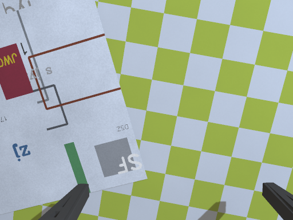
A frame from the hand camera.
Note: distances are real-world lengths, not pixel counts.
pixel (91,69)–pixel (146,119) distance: 43 mm.
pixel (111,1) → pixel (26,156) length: 105 mm.
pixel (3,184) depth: 156 mm.
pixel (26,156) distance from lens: 152 mm.
